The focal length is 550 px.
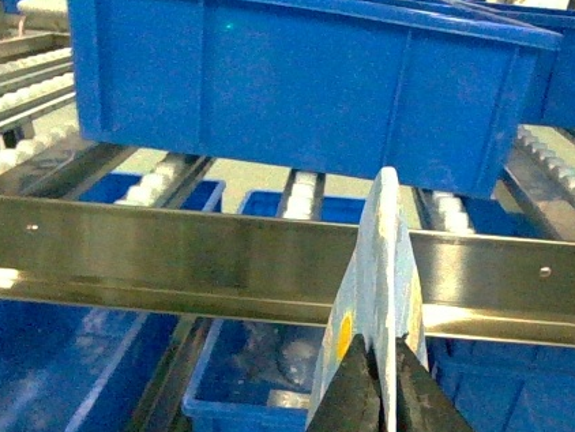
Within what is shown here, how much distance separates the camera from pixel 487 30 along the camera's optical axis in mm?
475

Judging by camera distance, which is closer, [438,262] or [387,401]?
[387,401]

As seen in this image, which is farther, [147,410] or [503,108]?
[147,410]

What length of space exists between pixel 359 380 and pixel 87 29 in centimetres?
54.0

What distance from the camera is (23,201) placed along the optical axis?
451mm

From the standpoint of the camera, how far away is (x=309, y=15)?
0.499m

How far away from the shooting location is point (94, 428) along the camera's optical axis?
0.797 meters

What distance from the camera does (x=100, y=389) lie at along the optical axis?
807mm

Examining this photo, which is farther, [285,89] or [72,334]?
[72,334]

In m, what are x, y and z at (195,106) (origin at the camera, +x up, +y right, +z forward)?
(0.110, -0.091, 0.559)

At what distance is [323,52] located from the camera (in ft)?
1.685

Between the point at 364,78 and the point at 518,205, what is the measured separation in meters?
0.212

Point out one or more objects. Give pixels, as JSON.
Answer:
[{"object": "bag", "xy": [379, 282]}]

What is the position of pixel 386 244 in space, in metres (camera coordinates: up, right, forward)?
(-0.006, 0.020, 0.109)

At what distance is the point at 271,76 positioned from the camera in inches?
21.00

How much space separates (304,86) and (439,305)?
0.245 m

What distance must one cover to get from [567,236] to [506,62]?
0.172m

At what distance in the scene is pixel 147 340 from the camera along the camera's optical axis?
3.233 ft
